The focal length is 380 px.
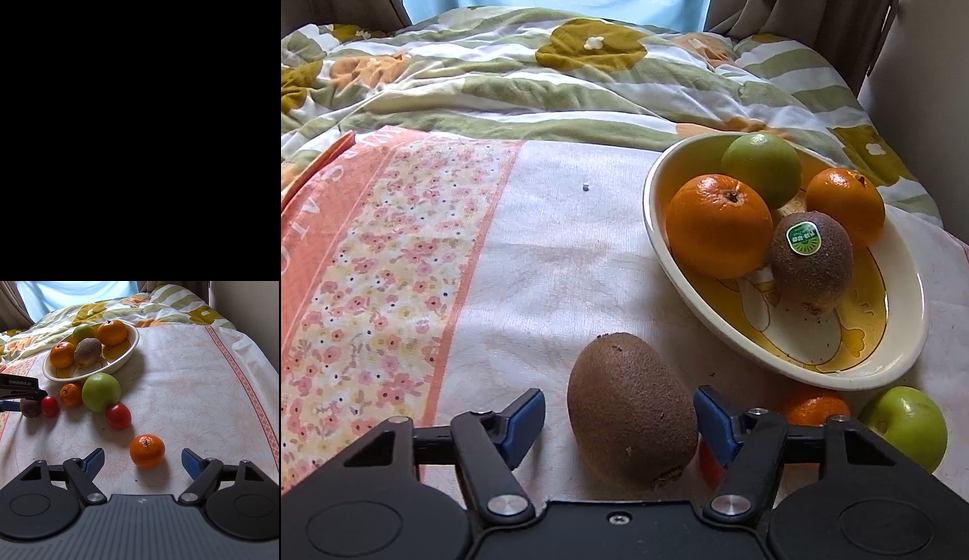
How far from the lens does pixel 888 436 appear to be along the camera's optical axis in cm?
13.4

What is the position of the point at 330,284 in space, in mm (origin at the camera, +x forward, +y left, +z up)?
(186, 186, 1)

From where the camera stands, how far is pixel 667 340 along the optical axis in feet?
0.635

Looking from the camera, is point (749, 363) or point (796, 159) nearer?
point (749, 363)

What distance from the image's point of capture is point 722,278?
20.0cm

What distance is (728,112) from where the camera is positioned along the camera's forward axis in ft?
2.257

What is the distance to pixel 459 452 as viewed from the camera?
3.03 inches

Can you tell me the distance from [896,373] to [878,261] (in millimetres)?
115

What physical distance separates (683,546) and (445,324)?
0.169m

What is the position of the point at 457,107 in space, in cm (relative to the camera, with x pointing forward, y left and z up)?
(64.1, 32.7, 34.7)

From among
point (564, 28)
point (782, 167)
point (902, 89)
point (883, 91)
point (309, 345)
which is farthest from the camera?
point (883, 91)

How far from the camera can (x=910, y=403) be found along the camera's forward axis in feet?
0.447

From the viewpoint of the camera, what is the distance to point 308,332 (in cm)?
16.4

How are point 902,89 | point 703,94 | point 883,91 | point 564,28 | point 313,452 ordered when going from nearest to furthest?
point 313,452
point 703,94
point 564,28
point 902,89
point 883,91

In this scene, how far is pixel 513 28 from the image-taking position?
83.9 cm

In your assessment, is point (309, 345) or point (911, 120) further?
point (911, 120)

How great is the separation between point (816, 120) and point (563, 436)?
2.718 feet

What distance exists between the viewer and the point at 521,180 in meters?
0.256

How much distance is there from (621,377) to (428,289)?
13.1 cm

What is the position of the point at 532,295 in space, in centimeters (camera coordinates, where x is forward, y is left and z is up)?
(20.0, 4.9, -0.8)

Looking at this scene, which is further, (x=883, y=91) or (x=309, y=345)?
(x=883, y=91)

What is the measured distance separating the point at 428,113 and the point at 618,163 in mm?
579

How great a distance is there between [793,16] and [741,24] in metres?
0.175
